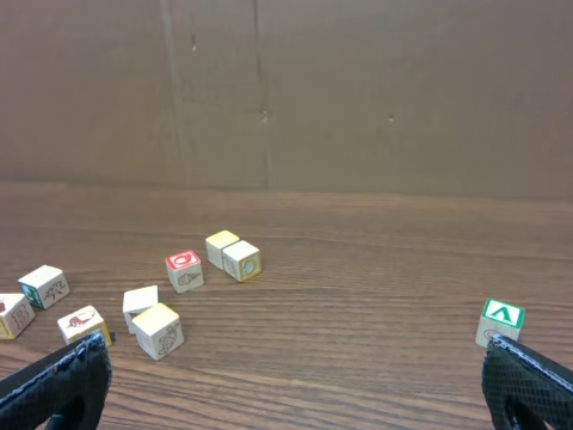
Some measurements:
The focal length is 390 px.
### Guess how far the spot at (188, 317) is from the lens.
38.3 cm

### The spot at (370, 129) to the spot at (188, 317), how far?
37.2 cm

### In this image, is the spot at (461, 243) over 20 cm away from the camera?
Yes

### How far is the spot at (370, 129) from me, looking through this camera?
57.5 cm

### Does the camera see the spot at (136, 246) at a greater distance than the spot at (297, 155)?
No

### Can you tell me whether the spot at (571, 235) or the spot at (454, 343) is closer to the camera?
The spot at (454, 343)

